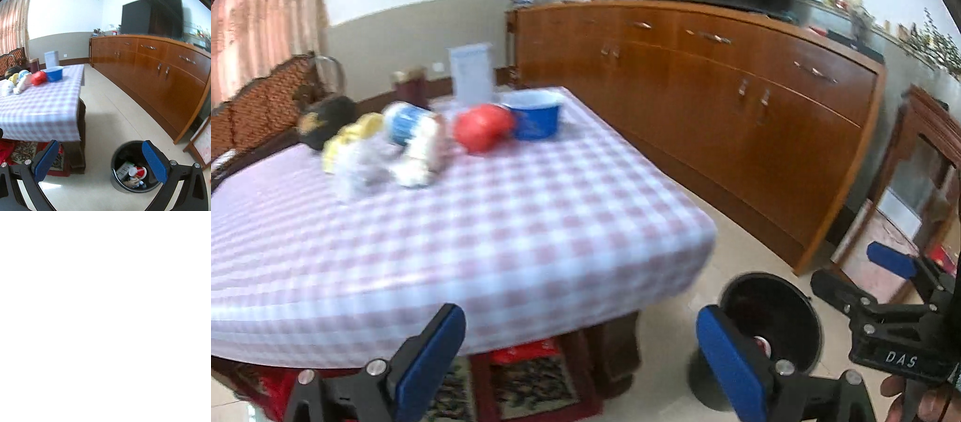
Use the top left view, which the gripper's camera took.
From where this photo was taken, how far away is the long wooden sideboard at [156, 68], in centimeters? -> The camera is 75.1 centimeters from the long wooden sideboard at [156, 68].
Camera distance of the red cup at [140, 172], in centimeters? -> The camera is 40.3 centimeters from the red cup at [140, 172].
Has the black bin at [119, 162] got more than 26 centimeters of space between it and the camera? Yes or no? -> Yes
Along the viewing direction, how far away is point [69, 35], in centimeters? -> 201.3 centimeters.
